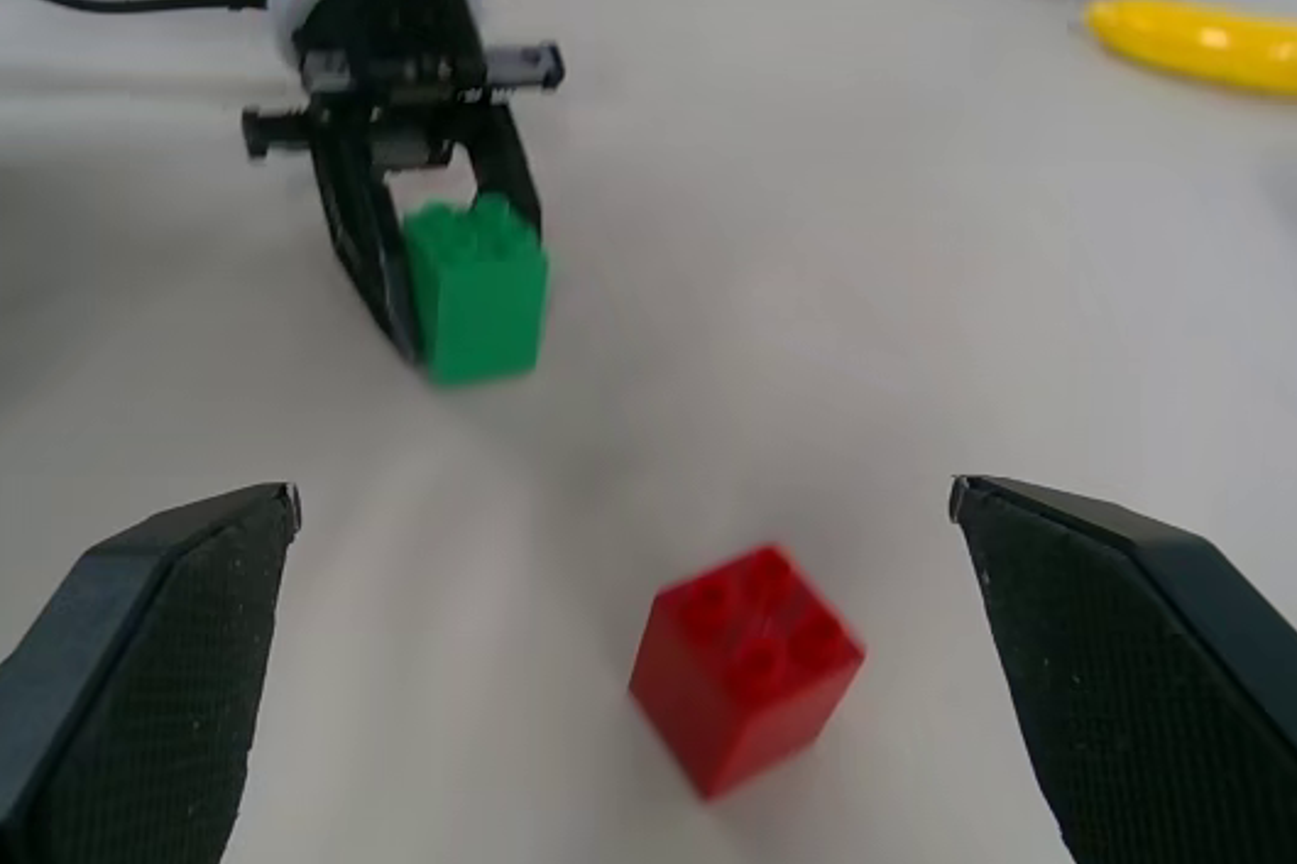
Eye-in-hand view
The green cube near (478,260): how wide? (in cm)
3.5 centimeters.

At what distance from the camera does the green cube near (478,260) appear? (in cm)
25.1 centimeters.

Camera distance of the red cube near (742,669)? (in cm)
18.0 centimeters.

